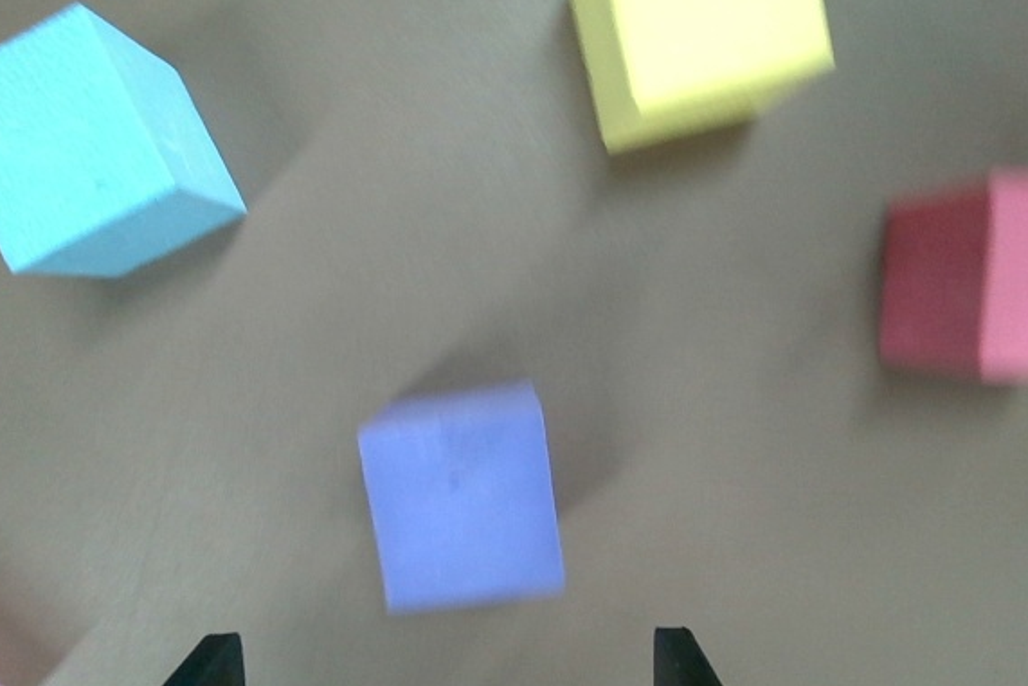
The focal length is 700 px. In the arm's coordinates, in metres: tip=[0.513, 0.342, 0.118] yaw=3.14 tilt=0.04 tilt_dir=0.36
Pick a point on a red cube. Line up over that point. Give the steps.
Red cube: pixel (973, 278)
Where the gripper would land: (467, 544)
Error right in the image: about 0.166 m
Error up in the image: about 0.085 m
Image right, in the arm's axes = (cos(yaw), sin(yaw)) = (cos(3.14), sin(3.14)) = (-1.000, 0.002)
Image up, in the arm's axes = (-sin(yaw), cos(yaw)) = (-0.002, -1.000)
Move = error right * image right + error up * image up = 0.166 * (-1.000, 0.002) + 0.085 * (-0.002, -1.000) = (-0.166, -0.085) m
Goal = tip + move = (0.513, 0.342) + (-0.166, -0.085) = (0.347, 0.257) m
Length of the move = sqrt((-0.166)^2 + (-0.085)^2) = 0.186 m
Lined up before moving (within 0.02 m)? 0.186 >= 0.02, so no
